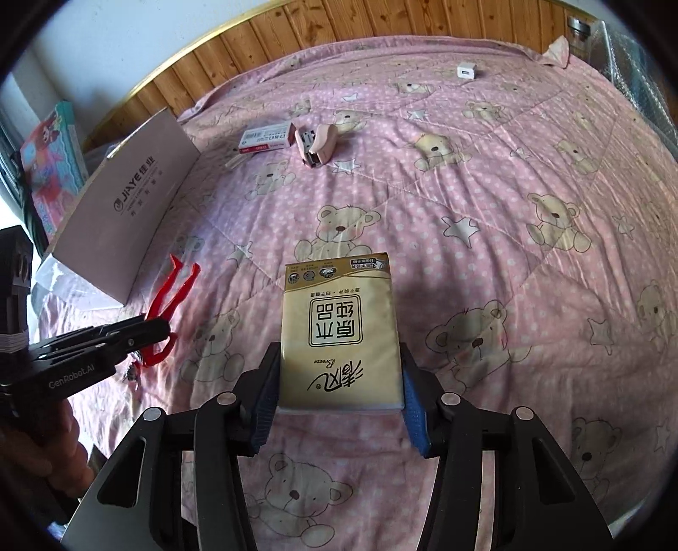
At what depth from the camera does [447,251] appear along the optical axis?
0.161 metres

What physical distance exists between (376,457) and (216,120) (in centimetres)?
64.8

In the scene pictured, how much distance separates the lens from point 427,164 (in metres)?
0.207

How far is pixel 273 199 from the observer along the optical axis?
24.4cm

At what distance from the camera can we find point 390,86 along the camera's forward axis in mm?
319

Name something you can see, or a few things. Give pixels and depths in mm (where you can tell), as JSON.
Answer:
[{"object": "gold tissue pack", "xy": [340, 335], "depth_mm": 106}, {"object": "wooden headboard", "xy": [339, 26]}]

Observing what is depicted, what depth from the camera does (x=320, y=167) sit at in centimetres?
24.9

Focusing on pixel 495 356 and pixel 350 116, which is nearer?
pixel 495 356

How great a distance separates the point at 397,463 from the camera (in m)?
0.105

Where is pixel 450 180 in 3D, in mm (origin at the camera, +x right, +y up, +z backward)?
(96, 84, -191)

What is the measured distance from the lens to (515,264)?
0.462 feet

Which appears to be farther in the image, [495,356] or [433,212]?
[433,212]

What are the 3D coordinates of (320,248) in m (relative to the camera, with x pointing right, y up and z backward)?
(-0.012, 0.025, -0.196)

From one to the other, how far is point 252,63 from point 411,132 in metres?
0.575

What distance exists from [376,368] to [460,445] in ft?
0.154

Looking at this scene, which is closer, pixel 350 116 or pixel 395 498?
pixel 395 498

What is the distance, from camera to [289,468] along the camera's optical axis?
11.8 centimetres

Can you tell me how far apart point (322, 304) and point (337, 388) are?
3.8 centimetres
